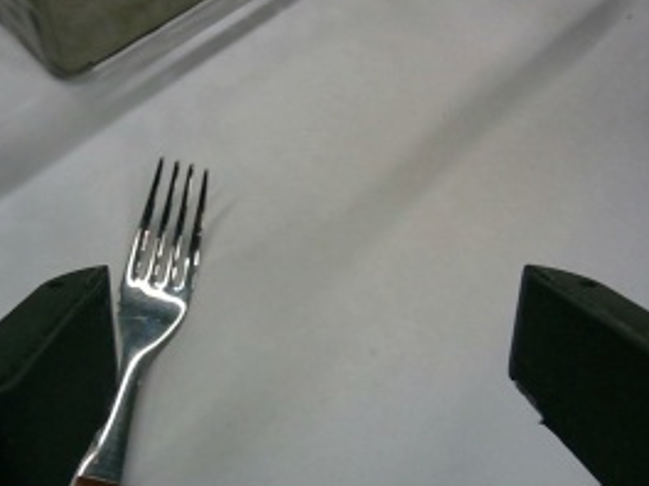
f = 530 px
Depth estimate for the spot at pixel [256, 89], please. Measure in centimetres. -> 22.4 centimetres
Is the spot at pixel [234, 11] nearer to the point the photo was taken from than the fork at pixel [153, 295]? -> no
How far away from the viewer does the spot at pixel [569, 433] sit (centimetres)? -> 8.8 centimetres
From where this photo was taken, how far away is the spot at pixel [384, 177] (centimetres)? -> 22.3 centimetres
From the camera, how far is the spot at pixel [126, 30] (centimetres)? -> 20.7 centimetres
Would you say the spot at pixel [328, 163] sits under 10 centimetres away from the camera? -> no
